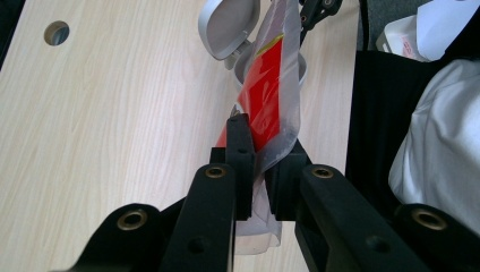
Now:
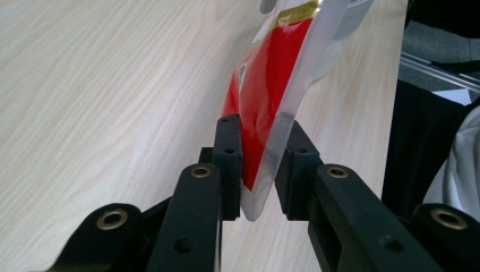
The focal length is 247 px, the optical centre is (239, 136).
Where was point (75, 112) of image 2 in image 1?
[127, 192]
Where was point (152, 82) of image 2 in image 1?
[166, 153]
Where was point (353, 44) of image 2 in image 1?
[312, 63]
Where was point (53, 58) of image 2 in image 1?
[95, 154]
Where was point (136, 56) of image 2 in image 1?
[148, 134]
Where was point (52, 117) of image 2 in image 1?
[115, 199]
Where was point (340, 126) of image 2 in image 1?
[308, 149]
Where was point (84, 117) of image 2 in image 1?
[134, 194]
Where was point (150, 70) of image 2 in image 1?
[161, 144]
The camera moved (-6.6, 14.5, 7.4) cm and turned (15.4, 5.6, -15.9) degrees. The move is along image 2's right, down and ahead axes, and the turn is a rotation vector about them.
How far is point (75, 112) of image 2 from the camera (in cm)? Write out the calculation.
In image 1: (127, 192)
Lens distortion: small
Corrected for the turn = (127, 192) rotated by (-15.4, -5.6, 15.9) degrees = (62, 230)
Parallax in y = 230 - 112 = 118 px
Pixels from centre = 230 - 136 = 94 px
Depth = (focal length * move down - pixels from centre * move ahead) / parallax = (247 * 14.5 - 94 * 7.4) / 118 = (3581.5 - 695.6) / 118 = 2885.9 / 118 = 24.5 cm
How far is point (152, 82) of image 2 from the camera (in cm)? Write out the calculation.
In image 1: (166, 153)
Lens distortion: small
Corrected for the turn = (166, 153) rotated by (-15.4, -5.6, 15.9) degrees = (123, 197)
Parallax in y = 197 - 82 = 115 px
Pixels from centre = 197 - 136 = 61 px
Depth = (focal length * move down - pixels from centre * move ahead) / parallax = (247 * 14.5 - 61 * 7.4) / 115 = (3581.5 - 451.4) / 115 = 3130.1 / 115 = 27.2 cm
